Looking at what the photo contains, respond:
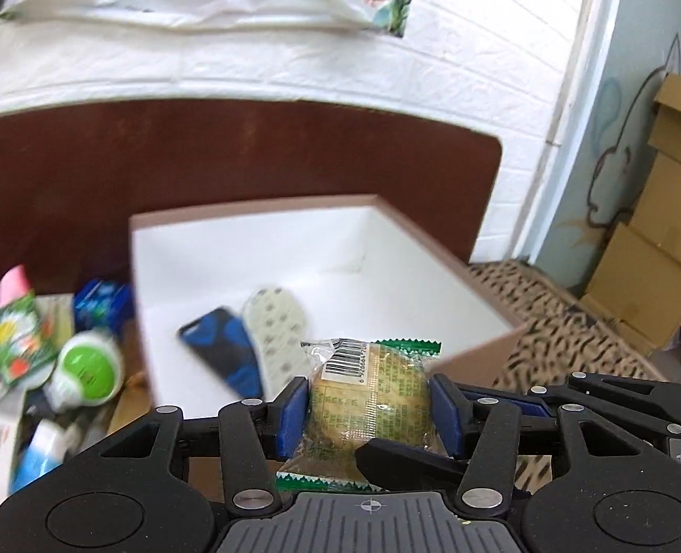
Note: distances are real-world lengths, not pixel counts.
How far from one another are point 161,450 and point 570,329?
61.4 cm

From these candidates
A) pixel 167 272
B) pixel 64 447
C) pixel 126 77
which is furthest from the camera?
pixel 167 272

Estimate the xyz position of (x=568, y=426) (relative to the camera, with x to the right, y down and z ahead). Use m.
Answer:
(0.053, 0.035, 0.075)

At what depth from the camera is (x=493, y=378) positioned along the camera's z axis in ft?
1.14

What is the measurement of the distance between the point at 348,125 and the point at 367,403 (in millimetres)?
372

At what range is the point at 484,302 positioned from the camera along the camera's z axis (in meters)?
0.35

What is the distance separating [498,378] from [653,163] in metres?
1.01

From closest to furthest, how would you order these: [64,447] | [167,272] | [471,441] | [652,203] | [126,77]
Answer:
[471,441] < [64,447] < [126,77] < [167,272] < [652,203]

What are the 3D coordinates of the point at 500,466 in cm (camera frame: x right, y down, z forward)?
(3.1, 3.7, 6.6)

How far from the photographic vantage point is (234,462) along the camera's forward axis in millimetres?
71

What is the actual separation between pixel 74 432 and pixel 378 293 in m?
0.39

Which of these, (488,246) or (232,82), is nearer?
(232,82)

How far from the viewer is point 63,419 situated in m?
0.25

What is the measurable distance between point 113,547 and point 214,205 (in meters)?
0.39

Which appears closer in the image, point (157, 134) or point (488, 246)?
point (157, 134)

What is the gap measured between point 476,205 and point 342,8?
1.263 feet

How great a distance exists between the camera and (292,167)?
16.83 inches

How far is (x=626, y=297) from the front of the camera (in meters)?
1.01

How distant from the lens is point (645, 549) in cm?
3.5

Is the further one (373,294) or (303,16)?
(373,294)

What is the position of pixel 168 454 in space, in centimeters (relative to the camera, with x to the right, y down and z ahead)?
(-3.7, 3.7, 7.1)

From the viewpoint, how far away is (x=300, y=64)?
0.40 m

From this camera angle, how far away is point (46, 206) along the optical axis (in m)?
0.30
